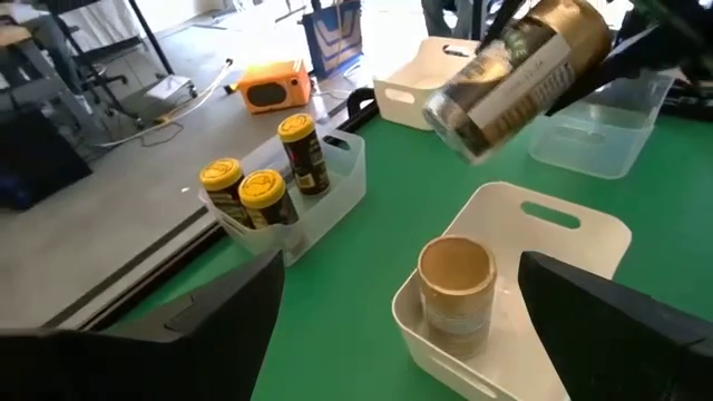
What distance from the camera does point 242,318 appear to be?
79mm

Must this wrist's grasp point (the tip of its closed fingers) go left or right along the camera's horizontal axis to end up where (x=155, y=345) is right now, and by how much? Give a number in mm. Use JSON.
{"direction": "left", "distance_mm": 41}

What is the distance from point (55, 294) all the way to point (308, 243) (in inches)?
71.57

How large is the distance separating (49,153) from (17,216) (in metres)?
0.425

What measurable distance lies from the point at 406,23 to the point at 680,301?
12.535ft

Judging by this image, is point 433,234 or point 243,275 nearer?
point 243,275

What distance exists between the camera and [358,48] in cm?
320.2

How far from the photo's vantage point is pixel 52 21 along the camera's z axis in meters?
2.563

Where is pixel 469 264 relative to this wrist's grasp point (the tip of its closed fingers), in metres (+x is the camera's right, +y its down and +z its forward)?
(0.075, 0.028, 0.169)

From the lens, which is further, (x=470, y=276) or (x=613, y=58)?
(x=470, y=276)

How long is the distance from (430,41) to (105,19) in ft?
11.555

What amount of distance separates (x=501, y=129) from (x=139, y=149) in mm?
2881

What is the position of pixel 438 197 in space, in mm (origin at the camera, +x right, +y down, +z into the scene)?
(108, -8, 498)

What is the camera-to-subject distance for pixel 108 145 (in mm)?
2624

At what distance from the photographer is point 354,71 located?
3089 millimetres

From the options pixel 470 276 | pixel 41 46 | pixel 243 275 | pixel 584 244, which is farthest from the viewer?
pixel 41 46

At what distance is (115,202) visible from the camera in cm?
211.3

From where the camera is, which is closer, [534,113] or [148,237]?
[534,113]

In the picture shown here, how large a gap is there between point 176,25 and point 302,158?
14.543 ft

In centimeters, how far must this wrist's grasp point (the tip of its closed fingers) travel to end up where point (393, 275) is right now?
31.4

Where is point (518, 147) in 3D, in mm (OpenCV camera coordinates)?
(242, -86, 548)

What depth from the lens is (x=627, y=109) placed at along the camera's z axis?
52.9 centimetres

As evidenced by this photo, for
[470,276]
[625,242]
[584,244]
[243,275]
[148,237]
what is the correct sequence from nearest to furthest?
[243,275] → [470,276] → [625,242] → [584,244] → [148,237]

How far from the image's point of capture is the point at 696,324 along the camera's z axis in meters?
0.062

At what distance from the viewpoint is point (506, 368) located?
0.320m

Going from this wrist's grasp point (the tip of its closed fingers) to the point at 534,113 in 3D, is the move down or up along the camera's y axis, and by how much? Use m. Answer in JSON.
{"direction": "up", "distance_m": 0.078}

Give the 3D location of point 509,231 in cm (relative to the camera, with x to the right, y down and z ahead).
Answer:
(17.1, 3.1, 41.0)
